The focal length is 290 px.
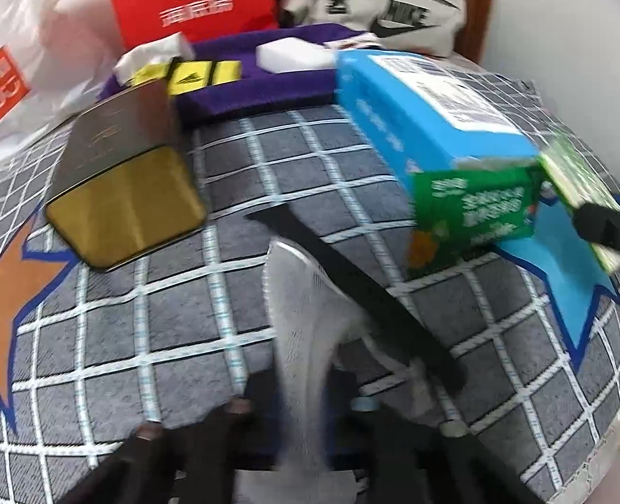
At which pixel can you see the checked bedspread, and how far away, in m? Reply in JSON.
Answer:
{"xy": [152, 326], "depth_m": 0.124}

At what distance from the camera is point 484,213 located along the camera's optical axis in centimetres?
13.7

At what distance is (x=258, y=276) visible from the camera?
5.64 inches

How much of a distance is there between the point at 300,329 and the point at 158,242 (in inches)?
4.00

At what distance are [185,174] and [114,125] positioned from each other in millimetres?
59

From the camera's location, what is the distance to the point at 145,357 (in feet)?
0.38

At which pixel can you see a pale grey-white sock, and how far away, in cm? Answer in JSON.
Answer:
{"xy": [304, 307], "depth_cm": 10.8}

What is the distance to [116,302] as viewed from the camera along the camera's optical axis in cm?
13.0

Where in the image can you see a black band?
(365,297)

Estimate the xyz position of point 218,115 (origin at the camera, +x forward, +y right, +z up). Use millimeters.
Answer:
(220, -76, 117)

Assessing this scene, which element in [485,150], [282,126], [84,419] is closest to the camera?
[84,419]

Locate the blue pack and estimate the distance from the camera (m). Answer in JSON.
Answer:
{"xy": [427, 107], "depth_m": 0.144}

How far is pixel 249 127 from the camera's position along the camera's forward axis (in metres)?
0.22

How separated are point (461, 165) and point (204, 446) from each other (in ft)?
0.49

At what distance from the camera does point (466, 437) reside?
0.06m

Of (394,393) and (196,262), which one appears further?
(196,262)

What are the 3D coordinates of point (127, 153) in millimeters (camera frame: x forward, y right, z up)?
(107, -81, 46)

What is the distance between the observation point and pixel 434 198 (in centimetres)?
12.3

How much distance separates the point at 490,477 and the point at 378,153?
0.20 metres

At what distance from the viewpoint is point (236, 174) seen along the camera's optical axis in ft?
0.62

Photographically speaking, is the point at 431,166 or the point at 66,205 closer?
the point at 66,205
